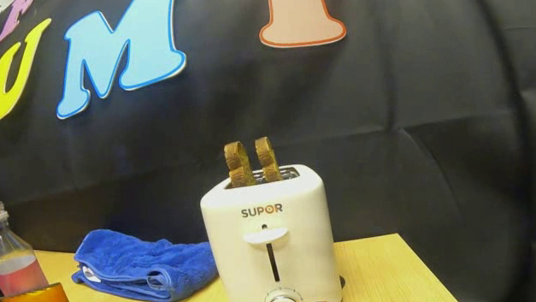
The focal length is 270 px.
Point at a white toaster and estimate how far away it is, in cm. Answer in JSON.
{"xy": [265, 217], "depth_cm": 22.9}
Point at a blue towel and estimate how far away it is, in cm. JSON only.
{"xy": [159, 271], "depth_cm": 31.3}
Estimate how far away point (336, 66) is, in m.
0.44
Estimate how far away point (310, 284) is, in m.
0.25
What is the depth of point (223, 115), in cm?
44.1
